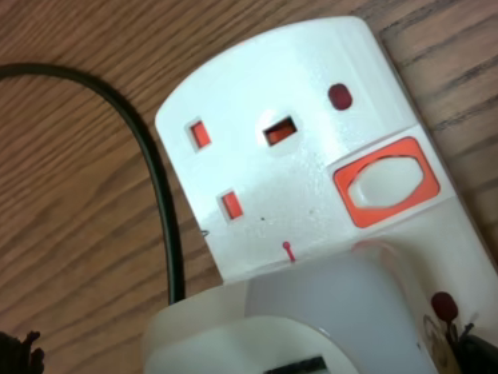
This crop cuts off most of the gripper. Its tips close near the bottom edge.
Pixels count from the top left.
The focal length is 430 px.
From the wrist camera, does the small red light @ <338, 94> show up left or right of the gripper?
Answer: Right
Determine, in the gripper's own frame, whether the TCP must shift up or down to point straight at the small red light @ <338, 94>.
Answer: Up
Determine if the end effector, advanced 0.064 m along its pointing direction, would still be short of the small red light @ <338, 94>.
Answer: No
